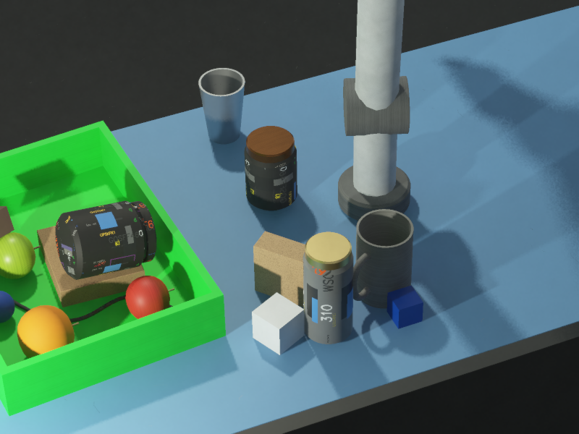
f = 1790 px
(1) what is distance of the cup at <222, 103> to the camera
Solution: 2.56 meters
(2) Please determine how far apart the mug at <382, 256> and the spot at <245, 406> are.
Solution: 0.26 meters
(3) Work out how far the jar at <328, 288> is from the camera's viewpoint.
Solution: 2.24 meters
